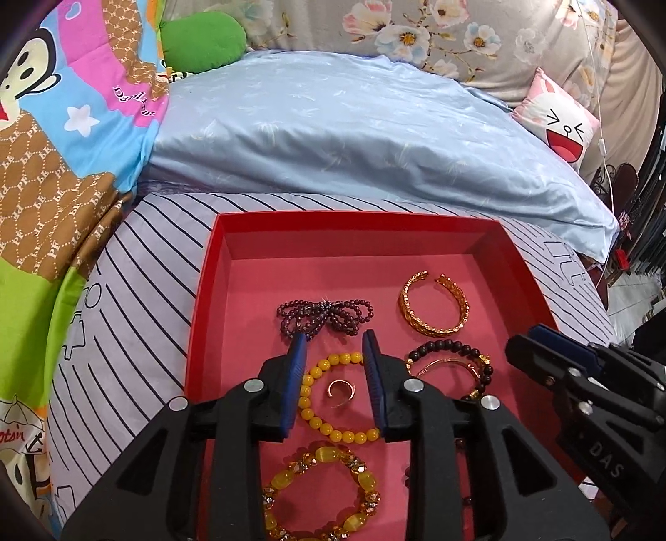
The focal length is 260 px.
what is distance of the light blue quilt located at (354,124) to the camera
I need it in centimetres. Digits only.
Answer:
30.6
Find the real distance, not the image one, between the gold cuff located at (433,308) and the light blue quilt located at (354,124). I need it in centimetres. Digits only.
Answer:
26.0
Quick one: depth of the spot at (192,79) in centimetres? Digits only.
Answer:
47.5
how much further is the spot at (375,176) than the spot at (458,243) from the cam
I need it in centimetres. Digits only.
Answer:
11.6
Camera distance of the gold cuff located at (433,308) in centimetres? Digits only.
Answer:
18.9
